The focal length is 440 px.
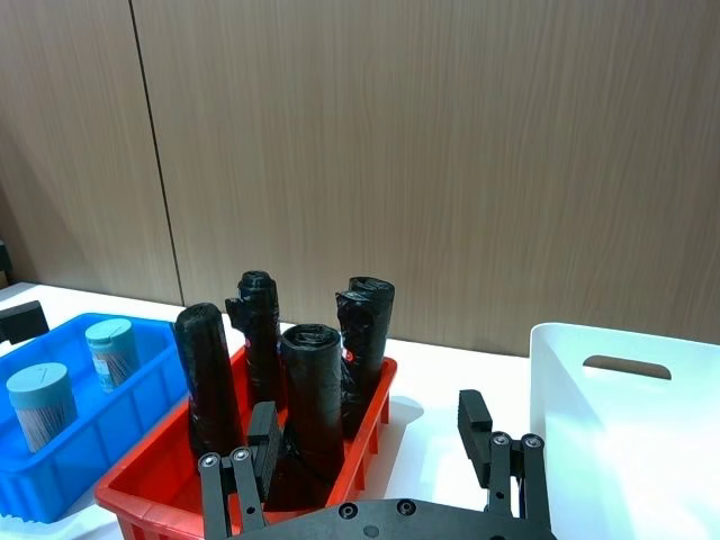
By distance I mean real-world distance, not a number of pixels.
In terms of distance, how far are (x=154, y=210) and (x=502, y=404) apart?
1.930ft

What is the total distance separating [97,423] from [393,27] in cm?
51.5

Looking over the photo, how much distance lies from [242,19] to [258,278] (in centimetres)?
34.7

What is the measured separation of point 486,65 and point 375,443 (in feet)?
1.381

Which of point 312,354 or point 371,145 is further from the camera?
point 371,145

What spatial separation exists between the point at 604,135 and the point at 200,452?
20.56 inches

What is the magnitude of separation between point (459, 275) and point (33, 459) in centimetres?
48.6

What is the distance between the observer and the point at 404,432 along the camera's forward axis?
1.558 feet

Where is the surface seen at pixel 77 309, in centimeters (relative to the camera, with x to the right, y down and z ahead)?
(-48.3, 6.8, 75.5)

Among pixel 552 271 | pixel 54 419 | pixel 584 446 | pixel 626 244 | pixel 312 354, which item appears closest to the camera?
pixel 312 354

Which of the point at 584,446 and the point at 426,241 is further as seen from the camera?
the point at 426,241

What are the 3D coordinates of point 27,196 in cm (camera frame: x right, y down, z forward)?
(-58.6, -13.2, 77.7)

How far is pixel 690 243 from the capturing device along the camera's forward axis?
1.615 ft

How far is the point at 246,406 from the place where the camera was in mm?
496

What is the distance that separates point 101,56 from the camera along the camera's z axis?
638 millimetres

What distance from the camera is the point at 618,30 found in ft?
1.444

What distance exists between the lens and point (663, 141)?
0.463 metres

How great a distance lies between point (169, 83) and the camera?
62.3 centimetres

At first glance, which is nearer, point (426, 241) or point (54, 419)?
point (54, 419)

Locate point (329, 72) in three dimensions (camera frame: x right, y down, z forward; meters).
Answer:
(-0.036, -0.246, 0.549)

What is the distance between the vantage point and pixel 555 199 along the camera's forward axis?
1.708 ft

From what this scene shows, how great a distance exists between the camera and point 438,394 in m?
0.534

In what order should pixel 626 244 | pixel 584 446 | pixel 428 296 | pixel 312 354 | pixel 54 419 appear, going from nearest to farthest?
1. pixel 312 354
2. pixel 54 419
3. pixel 584 446
4. pixel 626 244
5. pixel 428 296
